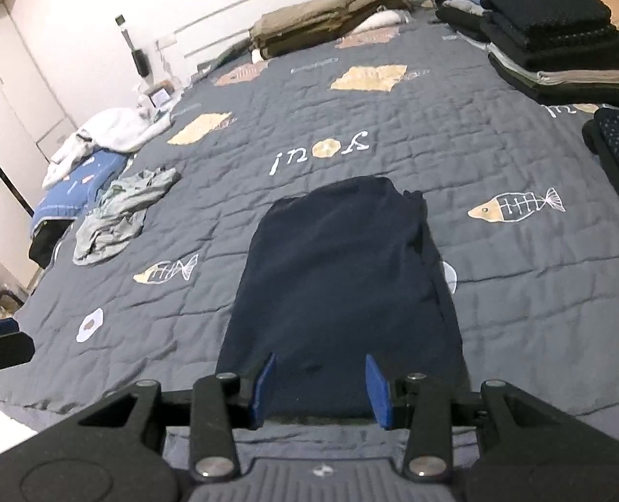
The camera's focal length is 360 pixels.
> Out of pixel (250, 75) and pixel (297, 184), which one is the farther away?
pixel (250, 75)
> Check whether the distance from the camera to pixel (40, 152) is below 150 cm.
No
> Tell me how far into the scene pixel (171, 347) sits, measured from the camera. (Unit: cm) A rough figure will do.
47
> Can you tell how far pixel (336, 191) is from the camera? (Unit: cm) A rough figure will do.
50
